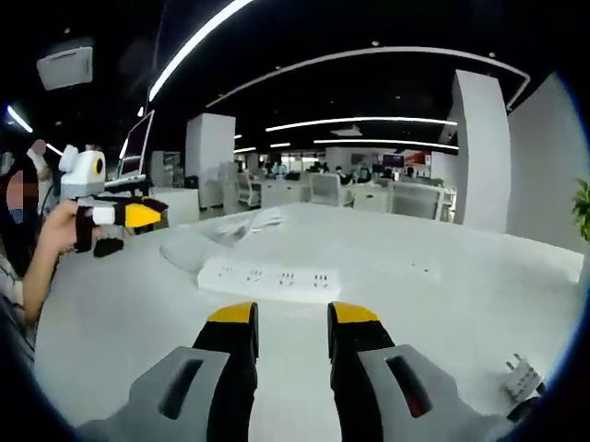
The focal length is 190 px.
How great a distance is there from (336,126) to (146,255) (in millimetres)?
4888

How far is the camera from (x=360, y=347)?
69mm

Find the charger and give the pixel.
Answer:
(522,376)

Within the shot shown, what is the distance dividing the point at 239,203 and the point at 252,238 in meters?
3.262

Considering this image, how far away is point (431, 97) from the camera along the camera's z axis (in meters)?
2.259

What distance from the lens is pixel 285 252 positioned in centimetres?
40.9

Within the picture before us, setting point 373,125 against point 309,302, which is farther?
point 373,125

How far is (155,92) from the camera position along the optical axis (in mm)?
2274

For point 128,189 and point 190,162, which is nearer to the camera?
point 128,189

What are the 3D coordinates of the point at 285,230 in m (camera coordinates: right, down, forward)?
(-0.023, 0.029, 0.565)

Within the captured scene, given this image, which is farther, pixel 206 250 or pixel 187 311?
pixel 206 250

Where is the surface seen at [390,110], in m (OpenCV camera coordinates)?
(2.046, -2.337, 3.275)

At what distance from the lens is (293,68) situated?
7.813ft

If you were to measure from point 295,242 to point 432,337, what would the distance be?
36.1 centimetres

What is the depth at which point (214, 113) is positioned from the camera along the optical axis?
4.143 m

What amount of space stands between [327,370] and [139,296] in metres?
0.278

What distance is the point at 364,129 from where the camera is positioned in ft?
13.876

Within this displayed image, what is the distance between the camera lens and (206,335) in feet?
0.232
